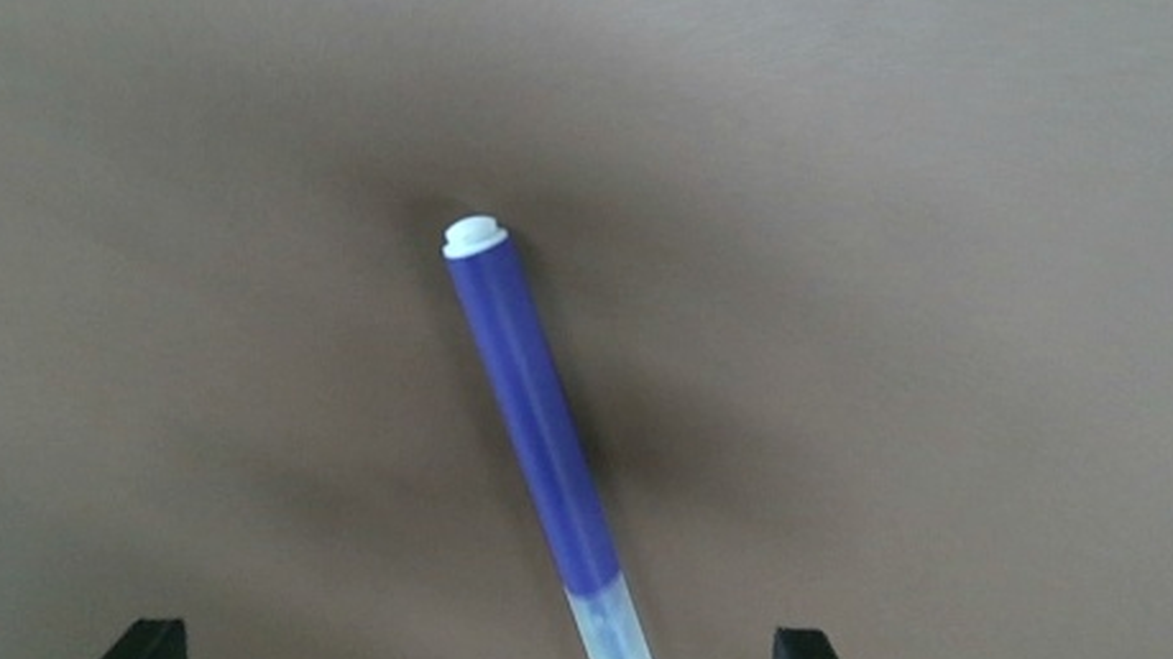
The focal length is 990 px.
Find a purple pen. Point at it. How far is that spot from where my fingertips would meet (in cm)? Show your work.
Where the fingertips would meet: pixel (482, 648), depth: about 16.4 cm
Purple pen: pixel (543, 448), depth: about 23.4 cm
Ahead = object depth - fingertip depth = 23.4 - 16.4 = 7.0 cm
Right of the fingertips: about 1.0 cm
Down from the fingertips: about -2.1 cm
Total distance = sqrt(ahead^2 + right^2 + down^2) = sqrt(7.0^2 + 1.0^2 + (-2.1)^2) = 7.4 cm
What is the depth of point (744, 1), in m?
0.211
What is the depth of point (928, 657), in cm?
25.6
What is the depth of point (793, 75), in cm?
21.5
